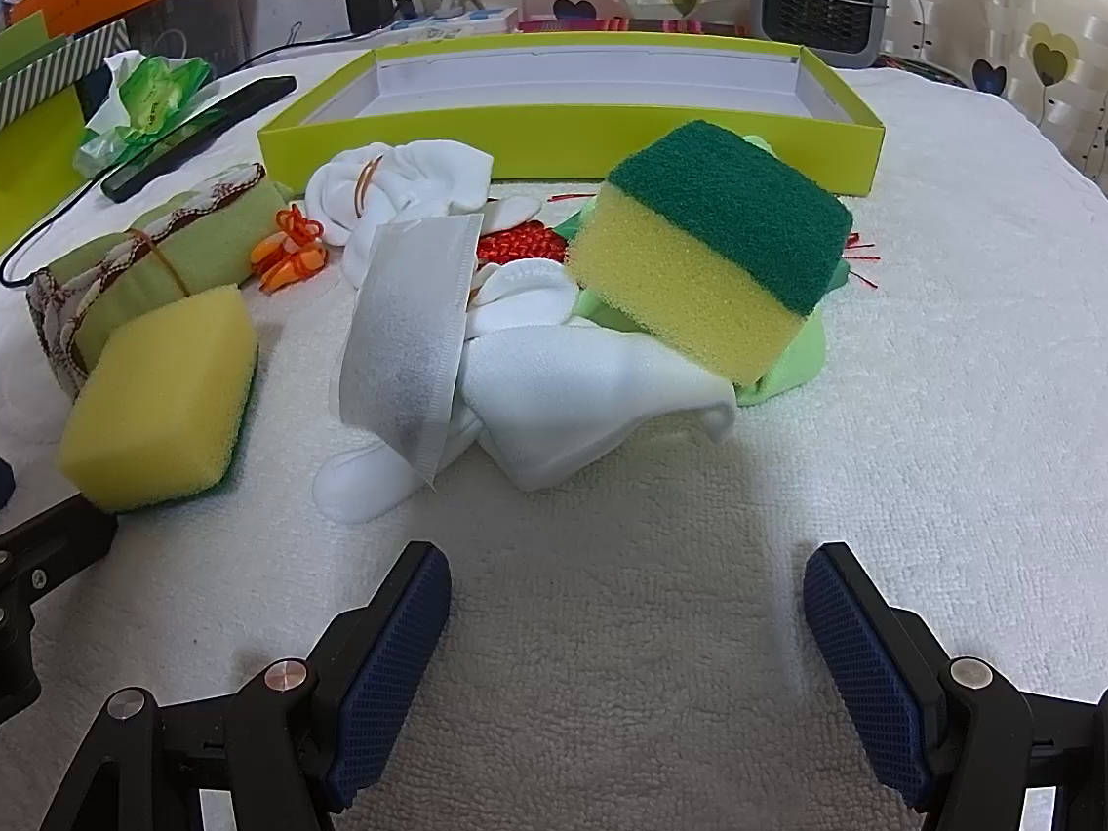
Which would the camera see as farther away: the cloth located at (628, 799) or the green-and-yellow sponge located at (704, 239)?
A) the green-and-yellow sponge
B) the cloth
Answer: A
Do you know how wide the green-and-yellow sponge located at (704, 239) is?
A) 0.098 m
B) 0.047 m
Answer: B
